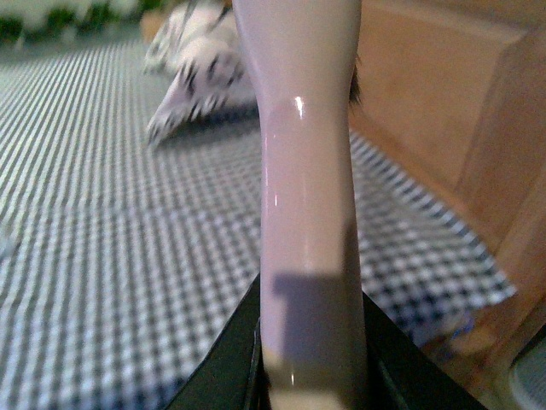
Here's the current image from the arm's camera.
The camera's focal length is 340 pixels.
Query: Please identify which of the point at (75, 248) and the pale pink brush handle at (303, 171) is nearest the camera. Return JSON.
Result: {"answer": "pale pink brush handle at (303, 171)"}
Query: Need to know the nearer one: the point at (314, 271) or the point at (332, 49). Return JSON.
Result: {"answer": "point at (314, 271)"}
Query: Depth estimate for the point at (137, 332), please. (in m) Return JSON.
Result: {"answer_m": 0.403}
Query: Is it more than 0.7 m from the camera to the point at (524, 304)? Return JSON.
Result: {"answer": false}
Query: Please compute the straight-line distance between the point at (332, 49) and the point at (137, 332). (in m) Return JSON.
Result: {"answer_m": 0.404}
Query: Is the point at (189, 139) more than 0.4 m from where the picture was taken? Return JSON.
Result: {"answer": true}
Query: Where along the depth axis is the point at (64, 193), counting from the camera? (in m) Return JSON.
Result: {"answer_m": 0.635}
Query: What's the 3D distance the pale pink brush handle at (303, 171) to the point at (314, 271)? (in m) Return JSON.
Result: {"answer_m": 0.025}
